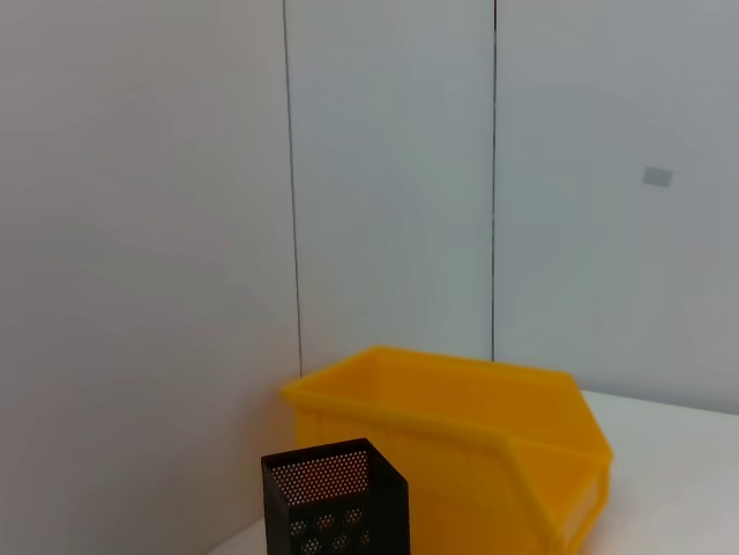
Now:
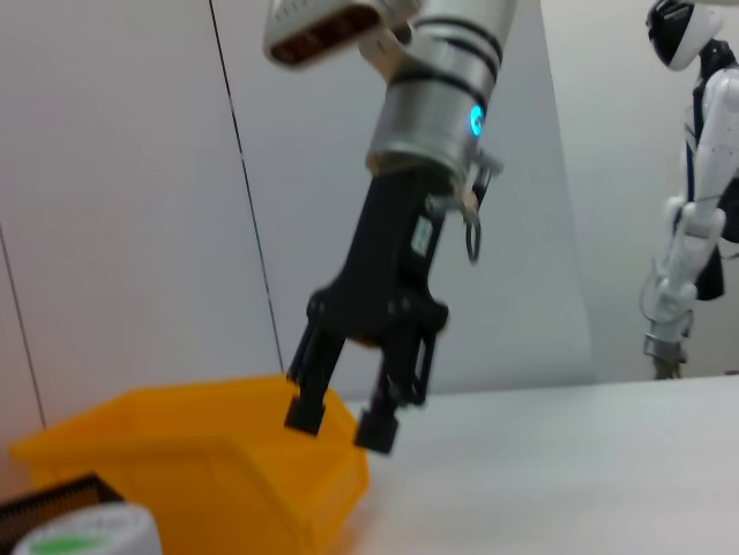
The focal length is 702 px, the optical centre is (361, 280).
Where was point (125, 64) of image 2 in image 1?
[410, 19]
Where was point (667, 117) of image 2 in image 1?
out of view
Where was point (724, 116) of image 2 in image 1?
out of view
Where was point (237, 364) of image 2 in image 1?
[454, 328]
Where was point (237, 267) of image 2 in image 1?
[469, 232]
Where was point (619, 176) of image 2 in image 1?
out of view
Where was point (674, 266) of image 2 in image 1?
out of view
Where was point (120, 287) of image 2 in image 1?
[374, 244]
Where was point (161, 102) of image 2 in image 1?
[433, 60]
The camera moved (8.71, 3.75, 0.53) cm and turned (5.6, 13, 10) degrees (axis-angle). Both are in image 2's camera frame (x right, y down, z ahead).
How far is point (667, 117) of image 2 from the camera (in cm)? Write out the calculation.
In image 1: out of view, so can't triangulate
Depth by eye ≈ 224.7 cm
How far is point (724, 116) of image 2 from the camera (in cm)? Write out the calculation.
In image 1: out of view, so can't triangulate
Depth by eye ≈ 165.7 cm
